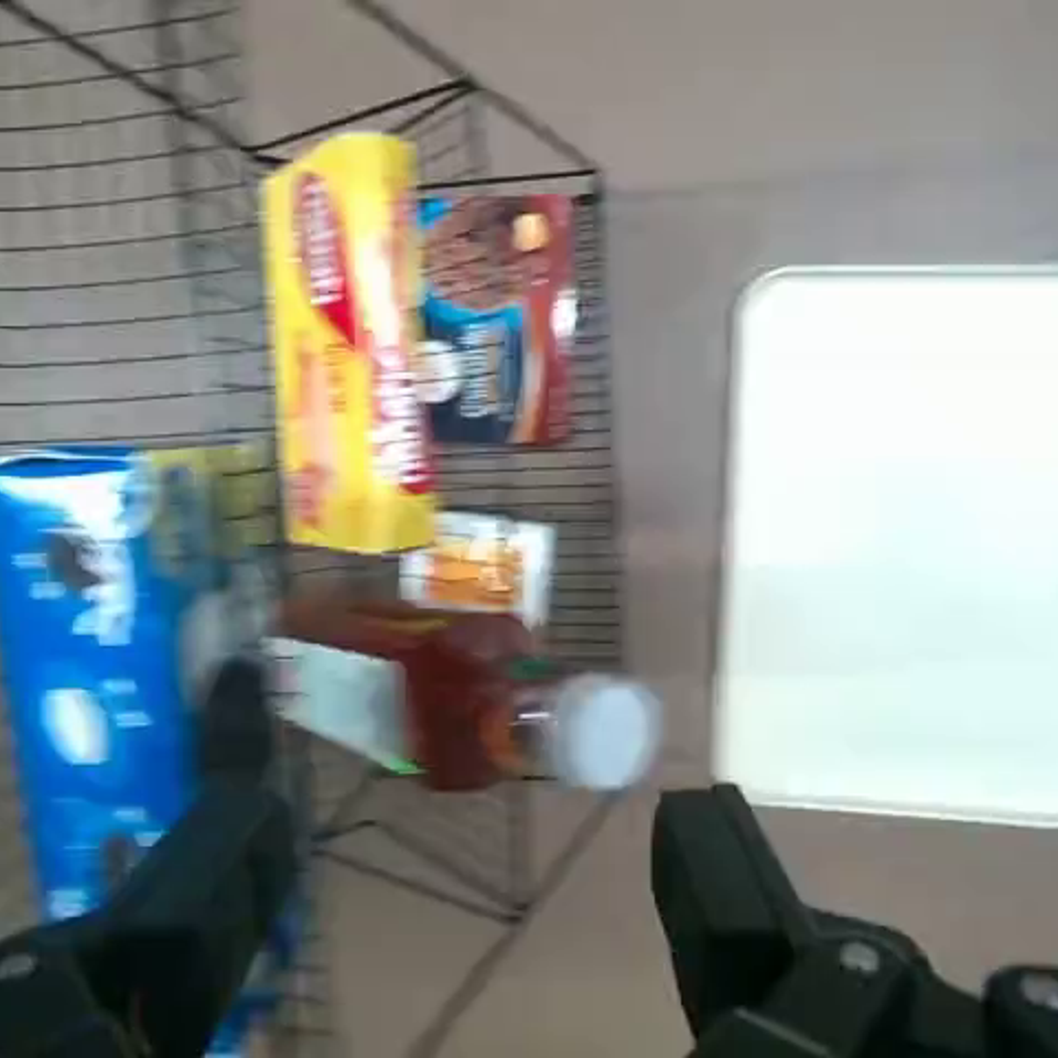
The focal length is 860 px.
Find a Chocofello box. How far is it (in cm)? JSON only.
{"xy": [501, 285], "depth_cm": 54.7}
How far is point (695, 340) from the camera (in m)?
0.59
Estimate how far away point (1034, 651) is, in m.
0.58
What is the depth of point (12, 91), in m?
0.64
